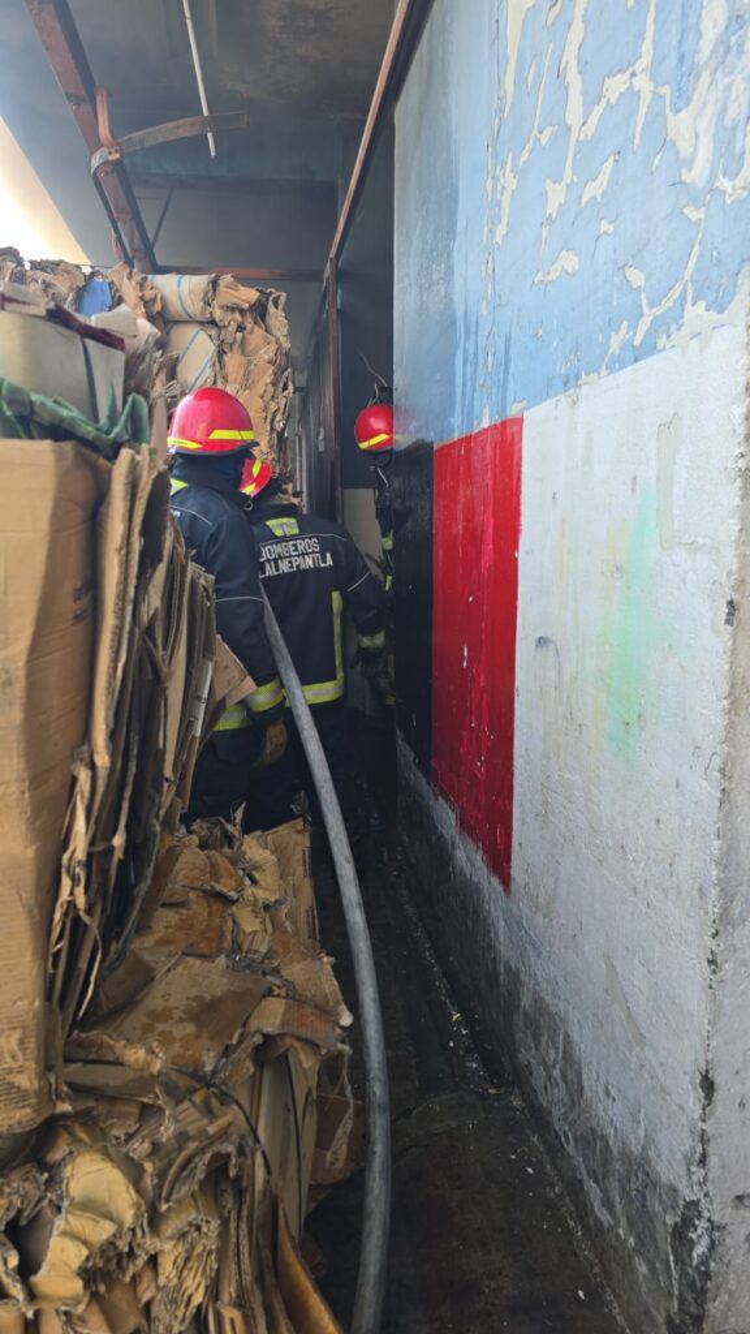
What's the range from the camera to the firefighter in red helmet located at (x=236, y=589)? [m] 3.14 m
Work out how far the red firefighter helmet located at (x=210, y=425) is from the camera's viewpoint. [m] 3.26 m
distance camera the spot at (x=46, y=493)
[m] 1.28 m
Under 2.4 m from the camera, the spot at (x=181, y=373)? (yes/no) No
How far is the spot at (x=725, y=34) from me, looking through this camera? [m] 1.46 m
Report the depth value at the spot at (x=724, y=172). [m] 1.47 m
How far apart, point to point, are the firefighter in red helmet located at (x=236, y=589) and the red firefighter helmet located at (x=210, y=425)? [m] 0.60 m
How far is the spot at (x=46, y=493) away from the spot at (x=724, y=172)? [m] 1.16 m
